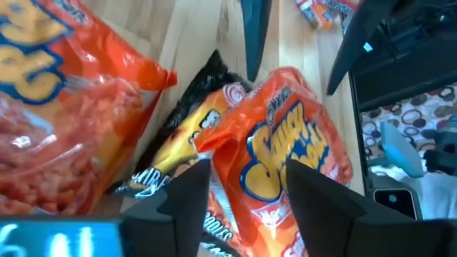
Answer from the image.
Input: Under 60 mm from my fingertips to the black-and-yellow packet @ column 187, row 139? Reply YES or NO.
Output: YES
